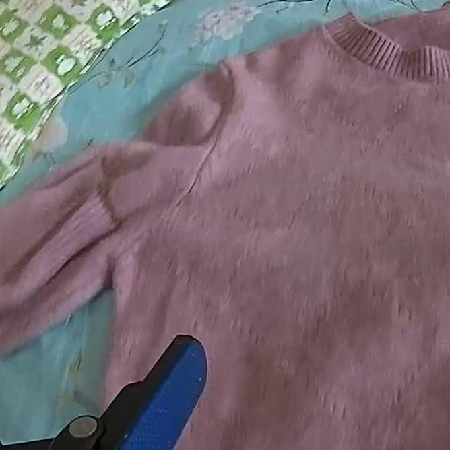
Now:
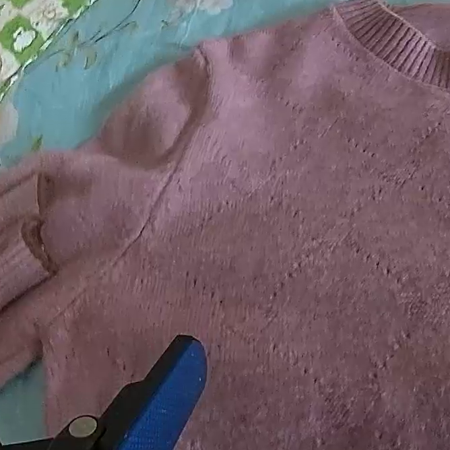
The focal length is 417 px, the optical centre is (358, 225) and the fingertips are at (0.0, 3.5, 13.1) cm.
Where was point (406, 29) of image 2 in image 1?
[379, 38]
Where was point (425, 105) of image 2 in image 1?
[396, 90]
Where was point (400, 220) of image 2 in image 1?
[381, 165]
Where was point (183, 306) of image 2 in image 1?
[227, 229]
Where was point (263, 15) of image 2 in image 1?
[268, 37]
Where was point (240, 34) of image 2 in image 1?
[252, 51]
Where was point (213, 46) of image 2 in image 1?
[233, 61]
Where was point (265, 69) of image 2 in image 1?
[275, 75]
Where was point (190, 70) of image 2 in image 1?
[217, 78]
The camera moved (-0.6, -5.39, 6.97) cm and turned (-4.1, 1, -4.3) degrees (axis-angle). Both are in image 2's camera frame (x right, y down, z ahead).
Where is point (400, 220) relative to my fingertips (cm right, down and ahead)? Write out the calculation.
In image 1: (381, 165)
Lens distortion: small
With the camera's turn undone = (381, 165) rotated by (4.1, -1, 4.3) degrees = (380, 136)
Disparity in y = 136 - 220 = -84 px
Pixels from centre = 136 - 225 = -89 px
Depth = (focal length * move down - pixels from centre * move ahead) / disparity = (417 * (-5.39) - (-89) * 6.97) / (-84) = (-2247.63 - (-620.33)) / (-84) = -1627.3 / (-84) = 19.4 cm
Right of the camera = (x - centre x) * depth / focal length = (400 - 358) * 19.4 / 417 = 2.0 cm
Down from the camera = (y - centre y) * depth / focal length = (220 - 225) * 19.4 / 417 = -0.2 cm
Offset = (right, down, depth) - fingertips = (2.0, -0.2, 19.4) - (0.0, 3.5, 13.1) = (2.0, -3.7, 6.3) cm
Would closing now pinch that exact spot? no
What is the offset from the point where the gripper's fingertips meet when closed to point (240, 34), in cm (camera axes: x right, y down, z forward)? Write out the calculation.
In image 1: (252, 51)
Lens distortion: large, but it mostly cancels out here
With the camera's turn undone = (252, 51) rotated by (4.1, -1, 4.3) degrees = (255, 6)
Disparity in y = 6 - 34 = -28 px
Pixels from centre = 6 - 225 = -219 px
Depth = (focal length * move down - pixels from centre * move ahead) / disparity = (417 * (-5.39) - (-219) * 6.97) / (-28) = (-2247.63 - (-1526.43)) / (-28) = -721.2 / (-28) = 25.8 cm
Right of the camera: about -8.1 cm
Down from the camera: about -13.2 cm
Offset = (right, down, depth) - fingertips = (-8.1, -13.2, 25.8) - (0.0, 3.5, 13.1) = (-8.1, -16.7, 12.7) cm
Would closing now pinch that exact spot? no
